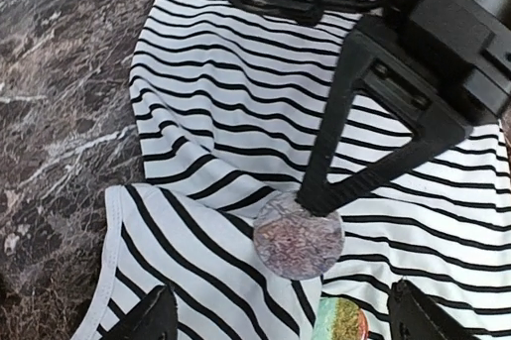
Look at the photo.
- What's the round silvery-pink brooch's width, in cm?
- I'd estimate 4.3 cm.
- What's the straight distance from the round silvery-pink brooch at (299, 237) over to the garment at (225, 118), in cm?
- About 13.5 cm, straight-line.
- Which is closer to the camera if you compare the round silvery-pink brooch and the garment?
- The round silvery-pink brooch is closer.
